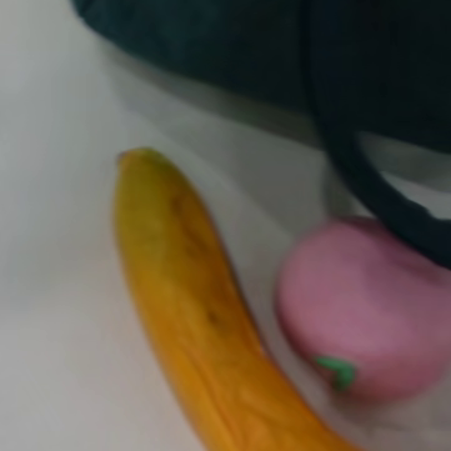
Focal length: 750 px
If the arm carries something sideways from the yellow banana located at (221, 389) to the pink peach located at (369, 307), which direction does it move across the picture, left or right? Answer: right
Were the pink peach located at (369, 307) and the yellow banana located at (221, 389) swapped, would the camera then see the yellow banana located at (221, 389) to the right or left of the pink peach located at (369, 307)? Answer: right
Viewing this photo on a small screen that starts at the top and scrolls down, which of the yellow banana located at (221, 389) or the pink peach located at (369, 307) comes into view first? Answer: the pink peach
